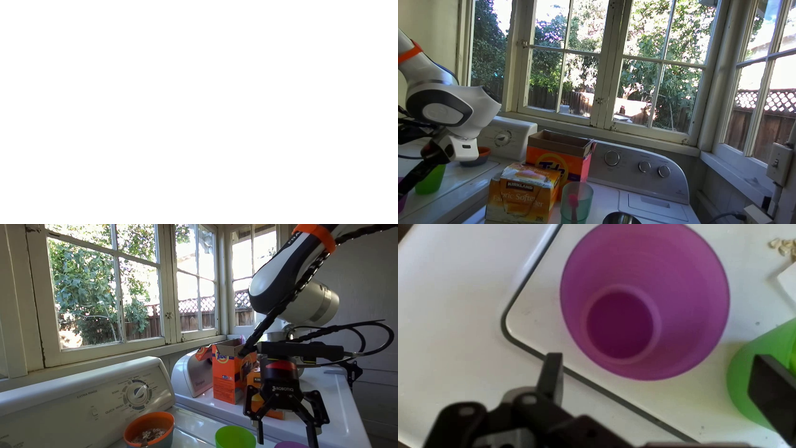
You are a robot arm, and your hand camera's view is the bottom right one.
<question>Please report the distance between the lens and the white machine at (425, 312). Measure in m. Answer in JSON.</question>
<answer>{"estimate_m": 0.222}</answer>
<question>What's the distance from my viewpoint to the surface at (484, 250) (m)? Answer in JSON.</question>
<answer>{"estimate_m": 0.236}</answer>
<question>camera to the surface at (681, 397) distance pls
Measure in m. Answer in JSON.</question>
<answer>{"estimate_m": 0.232}</answer>
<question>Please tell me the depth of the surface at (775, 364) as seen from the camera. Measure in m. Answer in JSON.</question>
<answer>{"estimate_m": 0.146}</answer>
